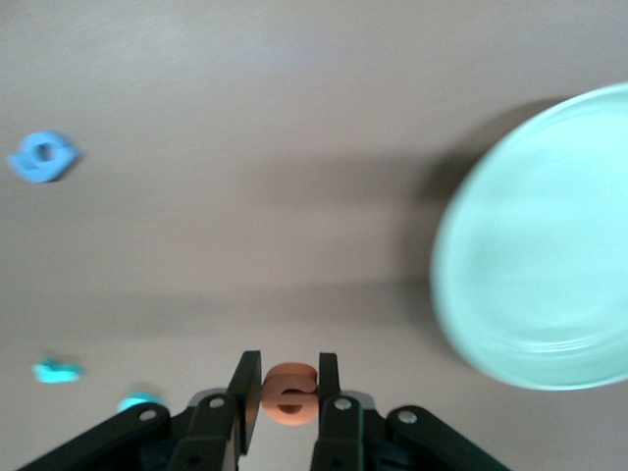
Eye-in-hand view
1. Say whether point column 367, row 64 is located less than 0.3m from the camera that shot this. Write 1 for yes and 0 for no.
1
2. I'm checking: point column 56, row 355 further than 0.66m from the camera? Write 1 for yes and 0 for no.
0
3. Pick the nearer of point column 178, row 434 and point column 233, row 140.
Point column 178, row 434.
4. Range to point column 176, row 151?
Around 0.230m.
